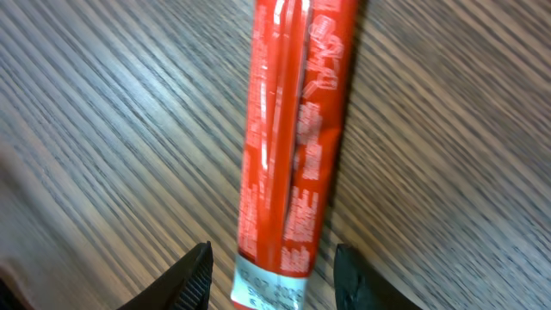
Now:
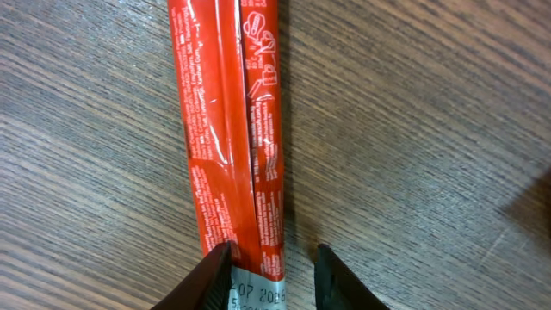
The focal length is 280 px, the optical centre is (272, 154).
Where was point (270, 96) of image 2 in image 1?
moved
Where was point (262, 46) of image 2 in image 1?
moved
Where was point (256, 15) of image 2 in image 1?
moved
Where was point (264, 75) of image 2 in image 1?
moved
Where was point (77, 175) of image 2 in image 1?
[444, 143]
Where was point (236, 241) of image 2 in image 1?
moved
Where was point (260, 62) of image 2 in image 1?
moved
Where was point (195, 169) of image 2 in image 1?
moved
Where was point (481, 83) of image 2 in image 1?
out of view
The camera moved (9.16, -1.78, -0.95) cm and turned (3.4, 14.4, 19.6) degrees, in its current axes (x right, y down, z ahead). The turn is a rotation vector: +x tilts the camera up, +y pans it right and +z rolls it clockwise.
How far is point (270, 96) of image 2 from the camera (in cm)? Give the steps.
Same point in image 1: it moved, so can't triangulate
Depth by eye ≈ 7.9 cm
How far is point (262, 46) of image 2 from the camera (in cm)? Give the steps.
Same point in image 1: it moved, so can't triangulate
Depth by eye ≈ 7.5 cm
